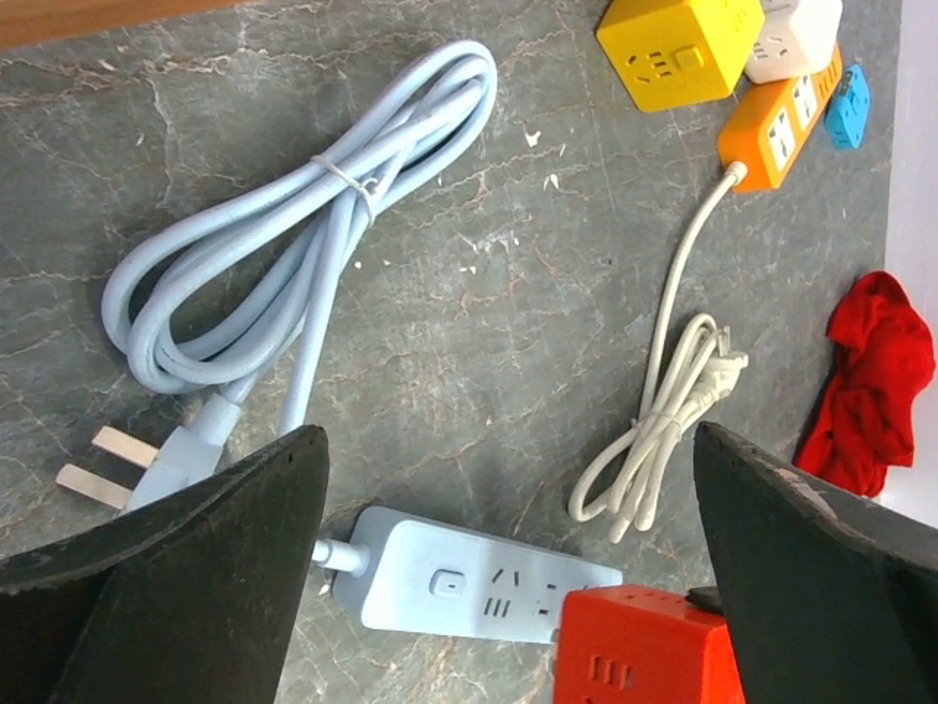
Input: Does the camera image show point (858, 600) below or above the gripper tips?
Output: below
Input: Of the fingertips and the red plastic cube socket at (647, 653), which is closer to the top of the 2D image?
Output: the fingertips
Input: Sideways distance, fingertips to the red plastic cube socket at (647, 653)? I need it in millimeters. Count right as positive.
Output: 47
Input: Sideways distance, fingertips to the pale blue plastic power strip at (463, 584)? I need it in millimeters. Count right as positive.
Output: -21
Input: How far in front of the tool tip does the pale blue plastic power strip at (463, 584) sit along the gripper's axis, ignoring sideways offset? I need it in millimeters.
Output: 17
